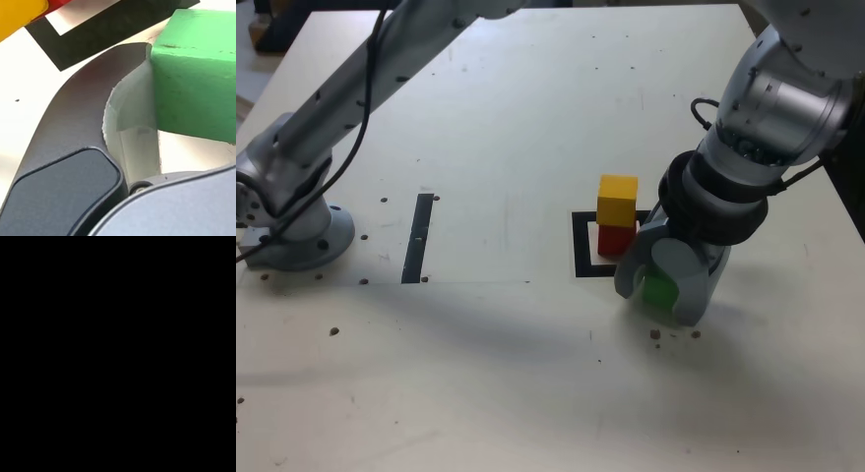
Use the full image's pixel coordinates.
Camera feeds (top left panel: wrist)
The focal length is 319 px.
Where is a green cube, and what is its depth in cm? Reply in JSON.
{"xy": [211, 76], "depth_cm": 10.9}
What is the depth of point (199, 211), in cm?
5.5
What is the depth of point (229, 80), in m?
0.11
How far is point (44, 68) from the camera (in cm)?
19.6
